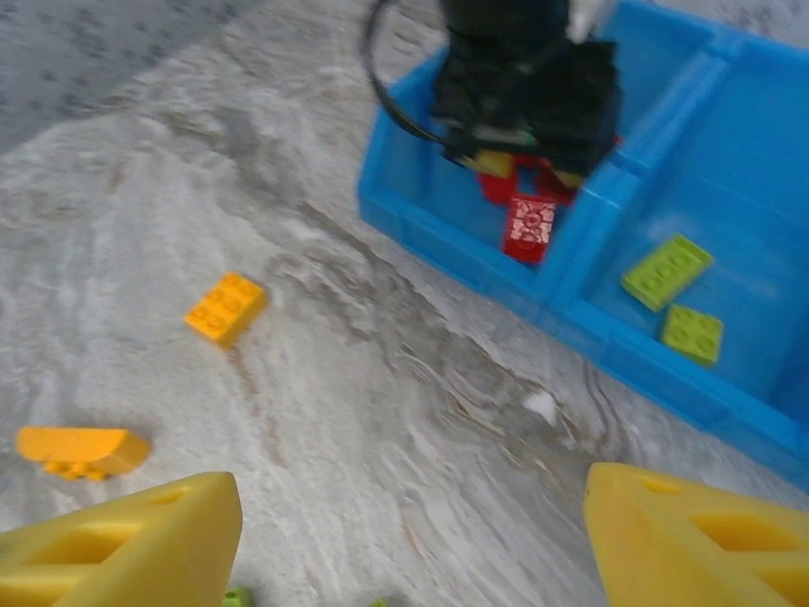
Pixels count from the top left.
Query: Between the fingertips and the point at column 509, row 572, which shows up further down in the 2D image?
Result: The point at column 509, row 572.
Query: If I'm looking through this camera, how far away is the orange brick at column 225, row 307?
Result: 33.5 cm.
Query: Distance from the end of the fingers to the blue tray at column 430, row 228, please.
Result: 24.5 cm.
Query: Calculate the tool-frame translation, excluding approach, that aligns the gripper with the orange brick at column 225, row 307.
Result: Left: 12.3 cm, then down: 7.3 cm.
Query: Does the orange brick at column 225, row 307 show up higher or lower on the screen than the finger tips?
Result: Higher.
